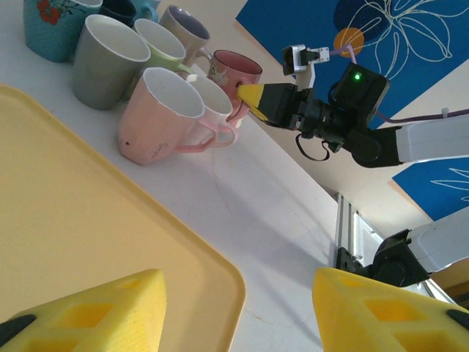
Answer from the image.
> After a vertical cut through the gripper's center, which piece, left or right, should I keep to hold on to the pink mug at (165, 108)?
left
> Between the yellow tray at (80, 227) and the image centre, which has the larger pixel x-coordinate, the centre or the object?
the centre
